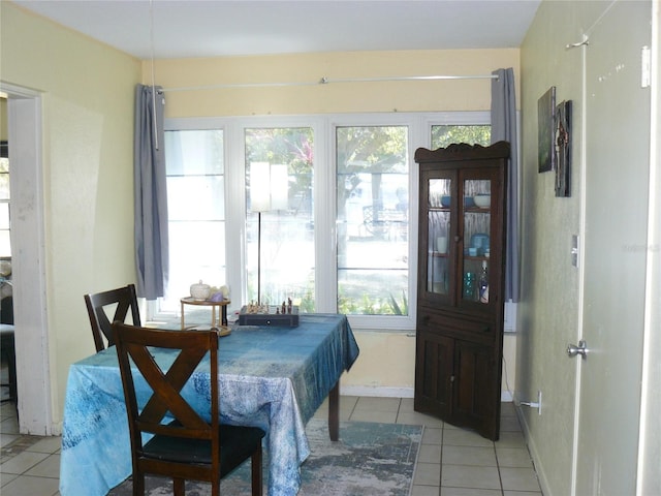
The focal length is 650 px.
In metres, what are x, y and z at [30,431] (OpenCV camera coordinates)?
(-1.86, 1.14, 4.02)

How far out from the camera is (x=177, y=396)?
2.46 metres

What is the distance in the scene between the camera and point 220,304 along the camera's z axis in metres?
3.31

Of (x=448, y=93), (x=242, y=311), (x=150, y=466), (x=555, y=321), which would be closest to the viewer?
(x=150, y=466)

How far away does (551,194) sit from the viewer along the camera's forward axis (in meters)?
3.23

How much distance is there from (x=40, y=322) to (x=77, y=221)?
0.68m

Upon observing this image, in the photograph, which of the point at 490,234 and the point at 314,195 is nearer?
the point at 490,234

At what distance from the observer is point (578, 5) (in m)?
2.60

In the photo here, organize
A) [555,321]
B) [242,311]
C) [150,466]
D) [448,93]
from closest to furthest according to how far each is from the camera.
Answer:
[150,466]
[555,321]
[242,311]
[448,93]

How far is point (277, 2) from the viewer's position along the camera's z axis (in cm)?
357

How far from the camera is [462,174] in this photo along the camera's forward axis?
4.09 meters

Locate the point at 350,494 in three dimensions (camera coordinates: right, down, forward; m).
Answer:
(0.10, 1.22, 3.20)

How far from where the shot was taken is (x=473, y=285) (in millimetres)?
4090

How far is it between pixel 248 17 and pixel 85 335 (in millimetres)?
2296

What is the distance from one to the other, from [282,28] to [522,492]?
119 inches

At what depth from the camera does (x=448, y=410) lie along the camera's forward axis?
4.21 meters

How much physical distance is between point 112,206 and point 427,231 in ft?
7.28

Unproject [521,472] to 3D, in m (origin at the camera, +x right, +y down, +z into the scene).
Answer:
(1.03, 1.21, 3.48)

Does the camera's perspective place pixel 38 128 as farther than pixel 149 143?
No

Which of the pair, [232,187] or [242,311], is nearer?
[242,311]

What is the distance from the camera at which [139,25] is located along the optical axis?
4000 mm

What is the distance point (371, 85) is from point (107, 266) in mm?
2282

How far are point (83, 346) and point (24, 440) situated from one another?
2.16 feet
